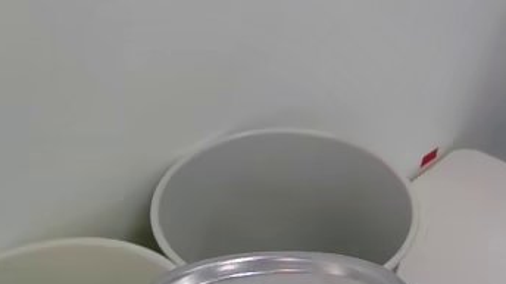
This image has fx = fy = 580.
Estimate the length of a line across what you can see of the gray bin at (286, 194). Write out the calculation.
Real span: about 20.6 cm
Edge pixels: (153, 195), (414, 200)
Span in pixels = sqrt((414 - 153)^2 + (200 - 195)^2) = 261 px
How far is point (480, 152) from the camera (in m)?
0.963
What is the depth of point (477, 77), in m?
0.806
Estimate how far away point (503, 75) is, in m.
0.860
